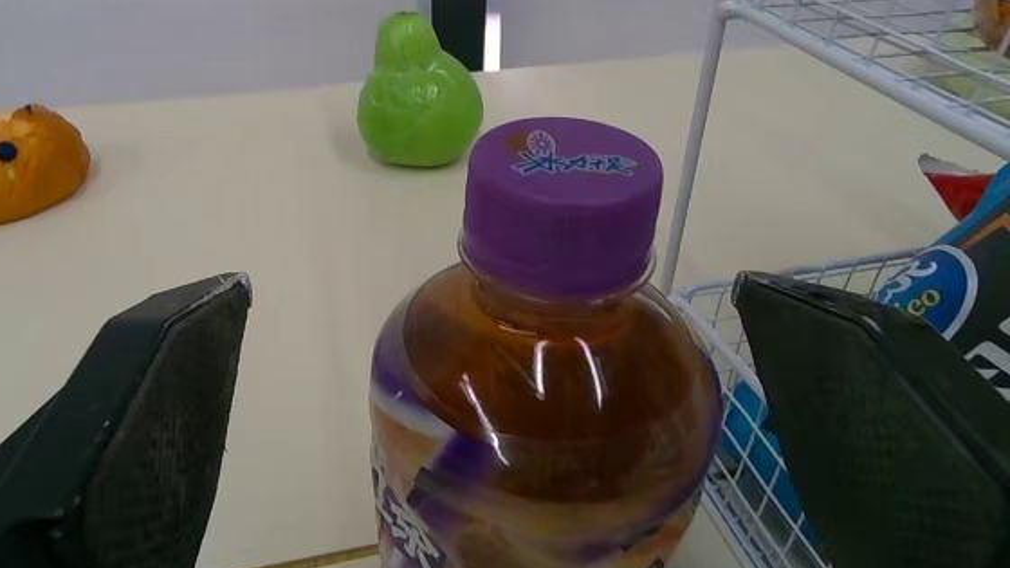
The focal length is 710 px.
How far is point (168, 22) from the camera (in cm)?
62.5
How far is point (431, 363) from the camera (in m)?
0.108
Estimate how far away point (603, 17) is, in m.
0.756
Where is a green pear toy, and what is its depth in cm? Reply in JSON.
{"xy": [419, 109], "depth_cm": 40.4}
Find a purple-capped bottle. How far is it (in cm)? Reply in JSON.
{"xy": [547, 397], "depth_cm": 10.1}
